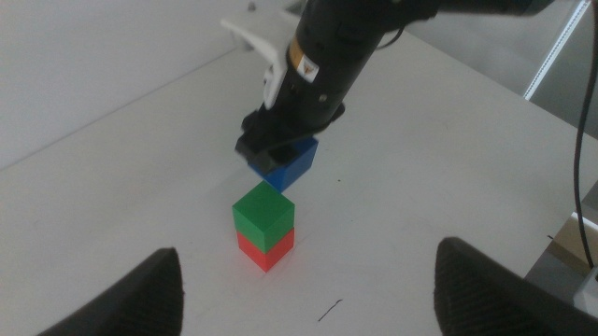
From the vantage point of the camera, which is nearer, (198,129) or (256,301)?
(256,301)

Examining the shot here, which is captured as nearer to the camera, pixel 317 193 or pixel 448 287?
pixel 448 287

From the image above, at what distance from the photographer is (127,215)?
23.31 inches

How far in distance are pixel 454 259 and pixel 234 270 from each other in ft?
1.528

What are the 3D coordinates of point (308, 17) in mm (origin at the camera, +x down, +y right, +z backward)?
(-98, 3, -270)

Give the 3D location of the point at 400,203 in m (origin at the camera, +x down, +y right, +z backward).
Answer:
(0.048, 0.137, -0.599)

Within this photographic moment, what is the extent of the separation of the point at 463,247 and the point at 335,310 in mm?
426

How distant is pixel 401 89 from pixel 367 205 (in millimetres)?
258

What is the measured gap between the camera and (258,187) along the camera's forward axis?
47.5 centimetres

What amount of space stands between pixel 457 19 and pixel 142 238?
76.0 cm

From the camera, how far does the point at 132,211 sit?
0.595 m

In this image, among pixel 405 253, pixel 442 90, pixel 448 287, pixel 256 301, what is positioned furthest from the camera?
pixel 442 90

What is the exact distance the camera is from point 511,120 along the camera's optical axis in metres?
0.695

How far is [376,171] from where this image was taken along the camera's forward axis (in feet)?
2.087

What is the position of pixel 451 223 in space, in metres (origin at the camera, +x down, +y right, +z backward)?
(0.073, 0.202, -0.578)

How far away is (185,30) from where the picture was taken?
0.698m

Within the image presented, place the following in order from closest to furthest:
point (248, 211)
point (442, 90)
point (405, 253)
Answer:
point (248, 211)
point (405, 253)
point (442, 90)

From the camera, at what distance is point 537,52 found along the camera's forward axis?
83.2 centimetres

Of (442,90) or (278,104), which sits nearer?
(278,104)

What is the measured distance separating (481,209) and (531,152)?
14.5cm

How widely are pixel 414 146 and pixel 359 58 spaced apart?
415 millimetres

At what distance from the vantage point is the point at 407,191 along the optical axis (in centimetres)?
61.2

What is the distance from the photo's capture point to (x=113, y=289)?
9.2 centimetres
